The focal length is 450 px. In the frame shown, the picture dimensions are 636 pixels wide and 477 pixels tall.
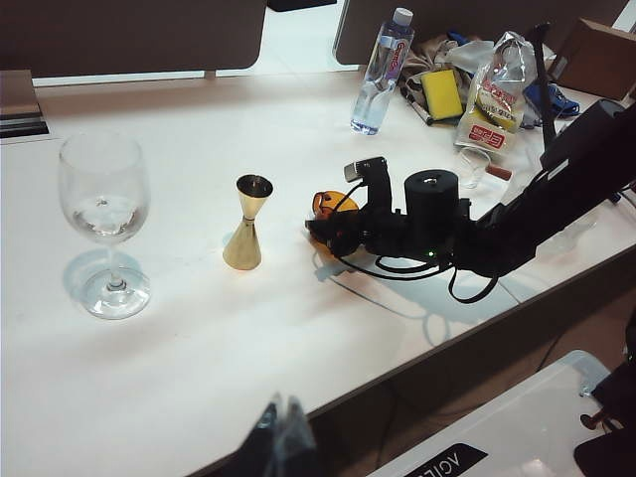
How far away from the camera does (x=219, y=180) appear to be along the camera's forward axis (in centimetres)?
72.1

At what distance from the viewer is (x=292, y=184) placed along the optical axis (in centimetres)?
75.7

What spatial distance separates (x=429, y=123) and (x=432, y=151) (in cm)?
11.2

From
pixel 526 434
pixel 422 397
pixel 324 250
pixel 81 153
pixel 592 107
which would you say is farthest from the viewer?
pixel 422 397

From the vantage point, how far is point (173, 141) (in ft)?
2.501

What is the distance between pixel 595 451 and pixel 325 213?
17.46 inches

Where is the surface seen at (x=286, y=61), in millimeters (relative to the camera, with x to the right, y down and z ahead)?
(-95, -427, 1081)

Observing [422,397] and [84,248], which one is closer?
[84,248]

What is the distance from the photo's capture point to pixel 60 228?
58.1cm

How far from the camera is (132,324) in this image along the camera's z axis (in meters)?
0.511

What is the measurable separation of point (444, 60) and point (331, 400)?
84.5 cm

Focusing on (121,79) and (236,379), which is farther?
(121,79)

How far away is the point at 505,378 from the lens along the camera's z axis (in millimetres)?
1396

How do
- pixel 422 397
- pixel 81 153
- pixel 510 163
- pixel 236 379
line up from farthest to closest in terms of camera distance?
pixel 422 397, pixel 510 163, pixel 236 379, pixel 81 153

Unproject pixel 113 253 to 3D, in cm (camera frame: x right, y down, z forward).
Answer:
(-25.3, 1.7, 53.9)

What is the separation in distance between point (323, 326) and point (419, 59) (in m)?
0.781

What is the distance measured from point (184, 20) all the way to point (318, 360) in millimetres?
644

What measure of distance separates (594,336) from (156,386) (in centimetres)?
162.5

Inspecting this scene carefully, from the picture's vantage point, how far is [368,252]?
26.86 inches

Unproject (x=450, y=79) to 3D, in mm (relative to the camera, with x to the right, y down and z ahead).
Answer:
(279, -362, 1019)

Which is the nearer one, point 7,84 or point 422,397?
point 7,84

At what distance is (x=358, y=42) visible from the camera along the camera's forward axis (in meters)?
1.053

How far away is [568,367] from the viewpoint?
2.061 feet
